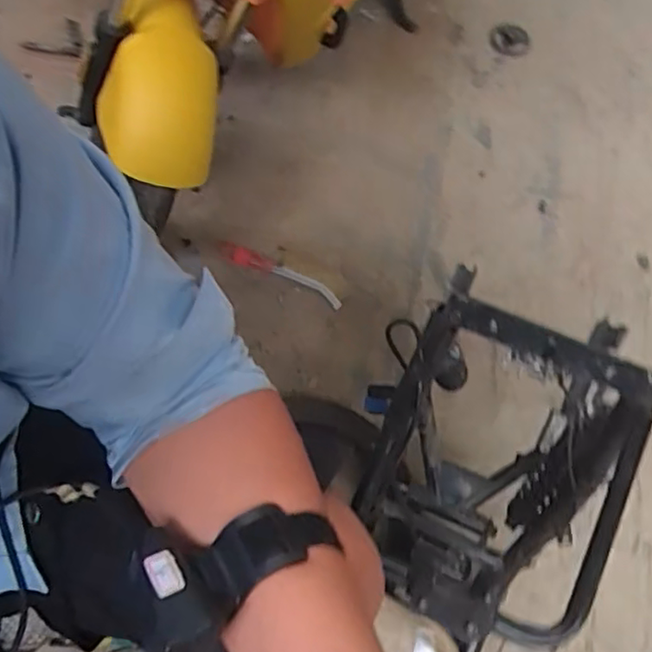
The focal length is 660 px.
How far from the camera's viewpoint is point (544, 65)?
128.5cm

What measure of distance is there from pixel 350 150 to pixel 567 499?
0.716 metres

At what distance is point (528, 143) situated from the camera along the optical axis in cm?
121.0

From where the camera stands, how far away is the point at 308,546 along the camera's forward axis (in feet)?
1.118

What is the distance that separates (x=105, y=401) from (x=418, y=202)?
0.916 m

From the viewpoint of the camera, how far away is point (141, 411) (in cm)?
37.7

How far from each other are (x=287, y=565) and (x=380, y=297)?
77.8 cm

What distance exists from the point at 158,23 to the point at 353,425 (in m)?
0.605

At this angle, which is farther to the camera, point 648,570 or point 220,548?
point 648,570

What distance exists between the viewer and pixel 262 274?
113.1 cm

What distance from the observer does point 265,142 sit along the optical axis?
3.918 ft

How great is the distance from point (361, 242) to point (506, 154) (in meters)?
0.325

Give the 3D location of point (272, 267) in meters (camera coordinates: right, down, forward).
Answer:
(-0.091, -0.099, 1.119)

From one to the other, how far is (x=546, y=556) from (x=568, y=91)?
0.840m

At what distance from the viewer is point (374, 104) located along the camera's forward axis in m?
1.232

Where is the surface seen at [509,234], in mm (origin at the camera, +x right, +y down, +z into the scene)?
(330, -164, 1179)

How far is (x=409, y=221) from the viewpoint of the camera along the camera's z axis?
1170mm

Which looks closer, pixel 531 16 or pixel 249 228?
pixel 249 228

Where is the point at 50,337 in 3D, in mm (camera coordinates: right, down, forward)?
(-131, 6, 313)

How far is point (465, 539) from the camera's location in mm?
865

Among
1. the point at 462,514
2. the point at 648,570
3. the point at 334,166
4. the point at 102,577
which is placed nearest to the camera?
the point at 102,577

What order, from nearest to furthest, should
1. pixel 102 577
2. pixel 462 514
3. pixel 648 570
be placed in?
1. pixel 102 577
2. pixel 462 514
3. pixel 648 570

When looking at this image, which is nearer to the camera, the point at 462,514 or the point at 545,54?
the point at 462,514
